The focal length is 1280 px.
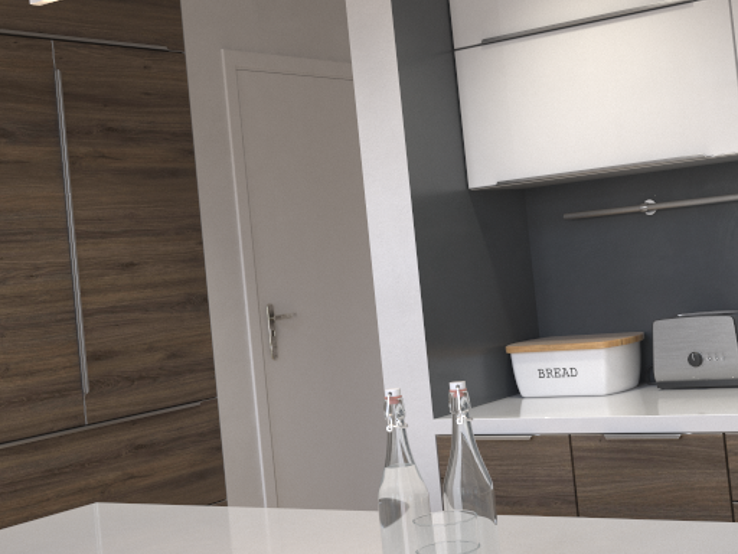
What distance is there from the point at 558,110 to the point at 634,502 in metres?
1.05

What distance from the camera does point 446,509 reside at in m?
1.62

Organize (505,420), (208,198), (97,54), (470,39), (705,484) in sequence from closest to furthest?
(705,484) → (505,420) → (470,39) → (97,54) → (208,198)

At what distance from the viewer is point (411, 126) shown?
340cm

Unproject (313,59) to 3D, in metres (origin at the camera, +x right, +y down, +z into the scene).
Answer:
(-0.23, -0.89, 5.22)

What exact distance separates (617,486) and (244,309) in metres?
2.08

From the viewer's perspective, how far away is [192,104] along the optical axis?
4669 mm

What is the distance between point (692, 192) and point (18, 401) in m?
2.11

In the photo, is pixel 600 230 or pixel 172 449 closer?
pixel 600 230

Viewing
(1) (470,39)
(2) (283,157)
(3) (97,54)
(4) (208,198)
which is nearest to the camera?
(1) (470,39)

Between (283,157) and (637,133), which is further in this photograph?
(283,157)

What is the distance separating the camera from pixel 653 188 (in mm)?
3594

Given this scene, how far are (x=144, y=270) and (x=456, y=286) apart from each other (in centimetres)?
137

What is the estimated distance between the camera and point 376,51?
3406 millimetres

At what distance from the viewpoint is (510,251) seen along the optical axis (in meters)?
3.76

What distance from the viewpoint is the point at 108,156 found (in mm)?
4340

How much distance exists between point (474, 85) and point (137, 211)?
143cm

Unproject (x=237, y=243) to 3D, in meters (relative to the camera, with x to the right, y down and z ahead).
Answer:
(-0.49, -0.13, 4.81)

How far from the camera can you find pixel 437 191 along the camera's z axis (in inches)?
137

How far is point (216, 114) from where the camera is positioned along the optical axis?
15.6 ft

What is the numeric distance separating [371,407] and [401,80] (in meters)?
2.27

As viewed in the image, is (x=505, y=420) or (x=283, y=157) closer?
(x=505, y=420)

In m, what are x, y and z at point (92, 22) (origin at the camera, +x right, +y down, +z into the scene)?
(-0.93, -0.86, 4.32)
